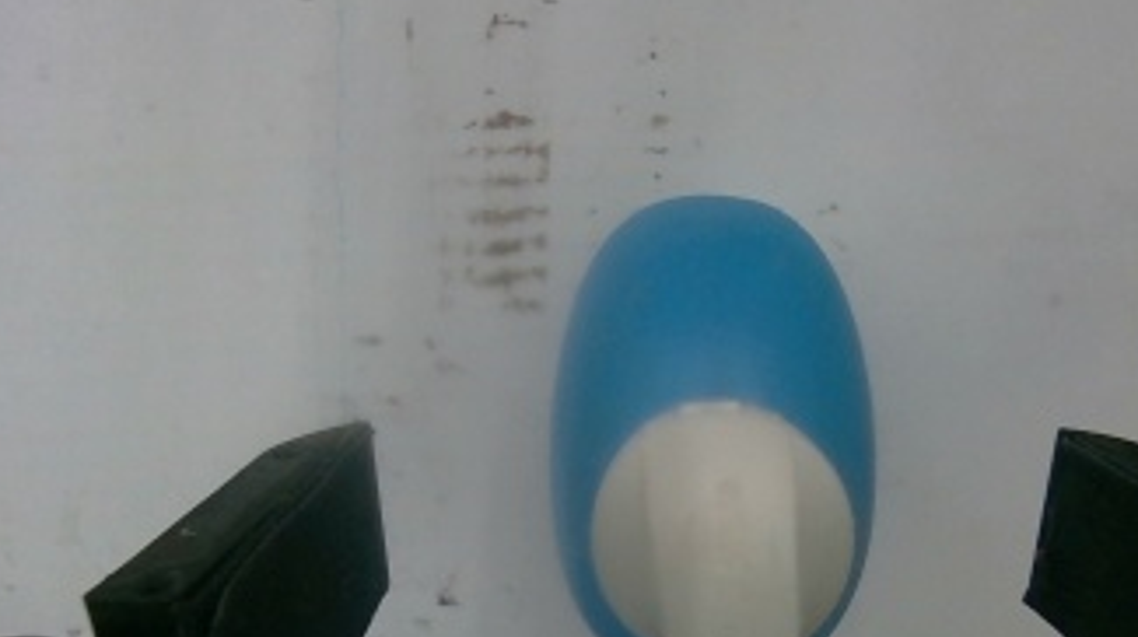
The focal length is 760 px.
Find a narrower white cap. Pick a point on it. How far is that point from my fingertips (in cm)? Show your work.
Where the fingertips would meet: pixel (700, 450), depth: about 11.2 cm
Narrower white cap: pixel (719, 505), depth: about 8.8 cm
Ahead = object depth - fingertip depth = 8.8 - 11.2 = -2.4 cm
Right of the fingertips: about 0.0 cm
Down from the fingertips: about 0.5 cm
Straight-line distance = sqrt(ahead^2 + right^2 + down^2) = sqrt((-2.4)^2 + 0.0^2 + 0.5^2) = 2.5 cm
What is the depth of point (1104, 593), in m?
0.084
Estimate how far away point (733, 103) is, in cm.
26.7
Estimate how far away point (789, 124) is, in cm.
26.7
